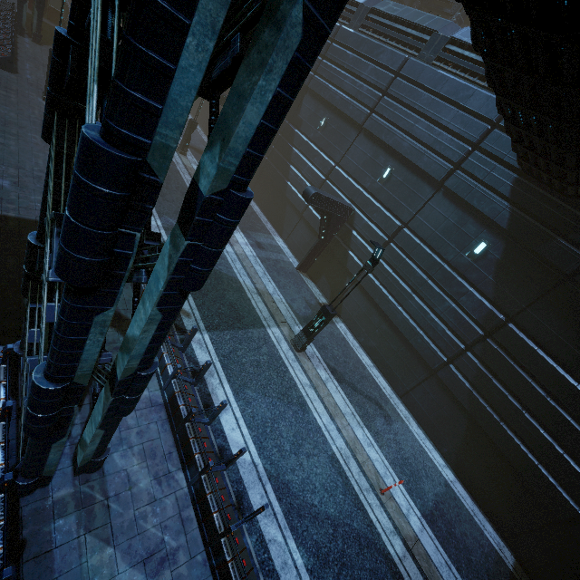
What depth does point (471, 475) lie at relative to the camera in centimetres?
1198

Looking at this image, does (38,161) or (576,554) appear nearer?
(576,554)

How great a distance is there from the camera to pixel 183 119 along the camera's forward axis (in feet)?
6.70

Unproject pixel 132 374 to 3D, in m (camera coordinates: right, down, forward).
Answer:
(-2.22, 1.20, 4.09)

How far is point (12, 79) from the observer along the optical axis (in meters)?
15.5

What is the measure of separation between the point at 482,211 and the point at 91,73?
13.6 metres

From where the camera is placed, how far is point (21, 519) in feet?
16.4

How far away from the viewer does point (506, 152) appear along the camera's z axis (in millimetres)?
11453

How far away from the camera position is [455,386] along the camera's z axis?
12352mm

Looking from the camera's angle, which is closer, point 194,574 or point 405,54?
point 194,574

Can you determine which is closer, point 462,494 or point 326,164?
point 462,494

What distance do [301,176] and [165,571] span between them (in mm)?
19054

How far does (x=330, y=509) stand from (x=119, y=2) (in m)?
10.6

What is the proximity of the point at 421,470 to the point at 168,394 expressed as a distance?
33.4 feet

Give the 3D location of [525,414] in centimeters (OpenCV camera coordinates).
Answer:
(869, 461, 1072)

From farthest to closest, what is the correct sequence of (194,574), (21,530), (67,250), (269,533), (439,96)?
(439,96)
(269,533)
(194,574)
(21,530)
(67,250)

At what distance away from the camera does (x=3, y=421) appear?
5.19 meters

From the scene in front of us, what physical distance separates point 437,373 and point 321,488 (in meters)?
7.43

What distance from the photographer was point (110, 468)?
6.15 m

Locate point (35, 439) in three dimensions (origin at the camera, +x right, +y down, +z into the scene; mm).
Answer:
(-3657, 2145, 4172)

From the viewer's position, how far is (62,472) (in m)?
5.71

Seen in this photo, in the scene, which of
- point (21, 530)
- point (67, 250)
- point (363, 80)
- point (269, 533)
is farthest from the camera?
point (363, 80)

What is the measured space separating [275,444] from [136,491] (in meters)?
3.82
